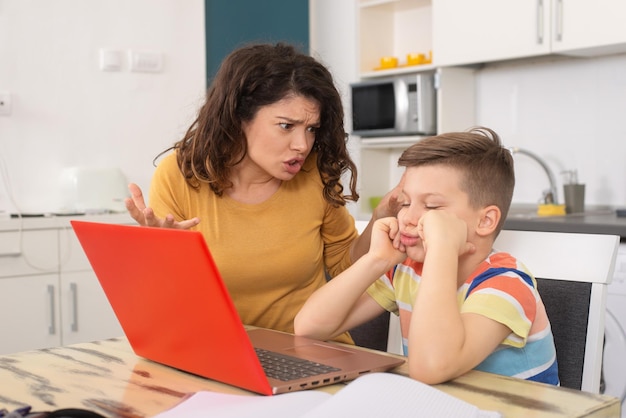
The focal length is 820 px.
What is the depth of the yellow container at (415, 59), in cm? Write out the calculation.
Endpoints: (406, 59), (426, 58)
Physical span ~ 9.2 cm
Apparent span = sqrt((426 - 406)**2 + (59 - 58)**2) = 20 px
Depth = focal length * physical span / apparent span = 820 * 9.2 / 20 = 377.2 cm
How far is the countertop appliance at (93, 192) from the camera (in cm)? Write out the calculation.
Endpoints: (60, 190), (128, 190)
Physical span ~ 29.1 cm
Apparent span = 128 - 60 = 68 px
Depth = focal length * physical span / apparent span = 820 * 29.1 / 68 = 350.9 cm
